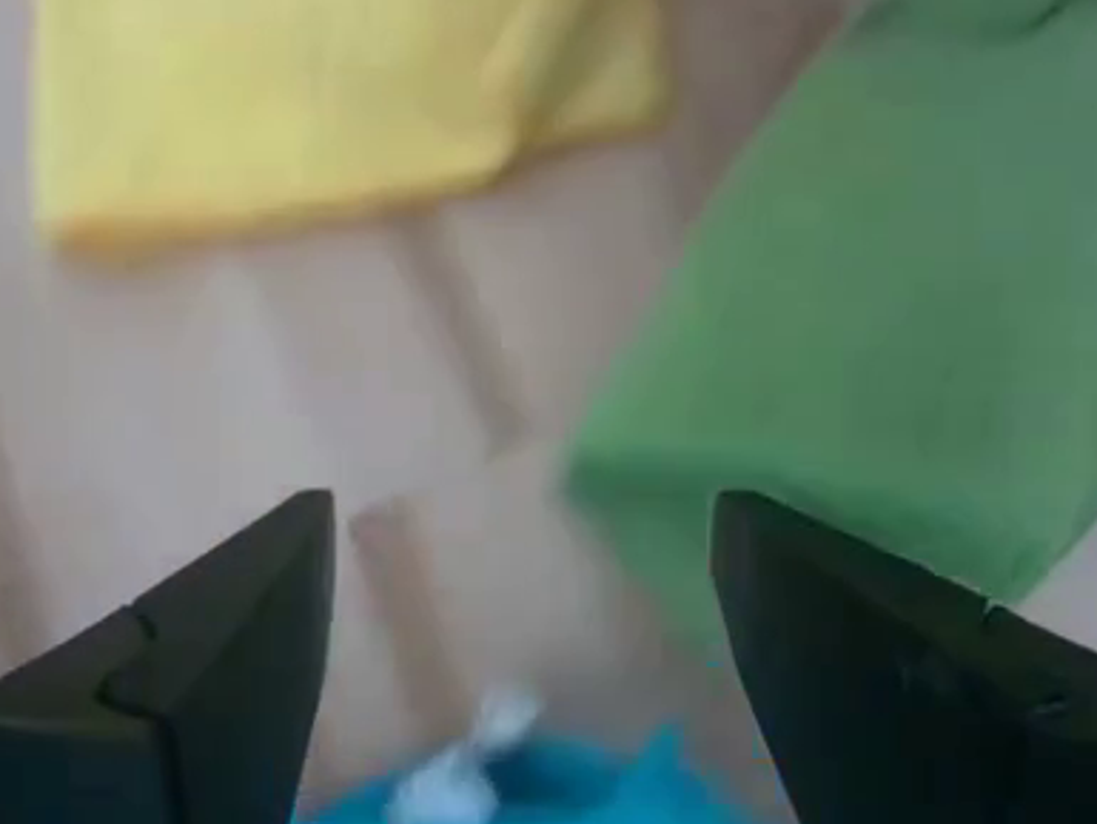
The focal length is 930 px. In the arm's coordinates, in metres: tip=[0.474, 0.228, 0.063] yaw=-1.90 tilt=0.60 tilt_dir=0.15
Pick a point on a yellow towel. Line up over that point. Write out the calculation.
Yellow towel: pixel (340, 18)
Where the gripper would land: (604, 521)
Offset right in the image ≈ -0.056 m
Offset up in the image ≈ 0.112 m
Image right, in the arm's axes = (cos(yaw), sin(yaw)) = (cos(-1.90), sin(-1.90)) = (-0.323, -0.946)
Image up, in the arm's axes = (-sin(yaw), cos(yaw)) = (0.946, -0.323)
Move = offset right · image right + offset up · image up = -0.056 · (-0.323, -0.946) + 0.112 · (0.946, -0.323) = (0.124, 0.017) m
Goal = tip + move = (0.474, 0.228) + (0.124, 0.017) = (0.598, 0.245) m
Length of the move = √(0.124² + 0.017²) = 0.125 m
Lined up to begin with (within 0.02 m)? 0.125 ≥ 0.02, so no
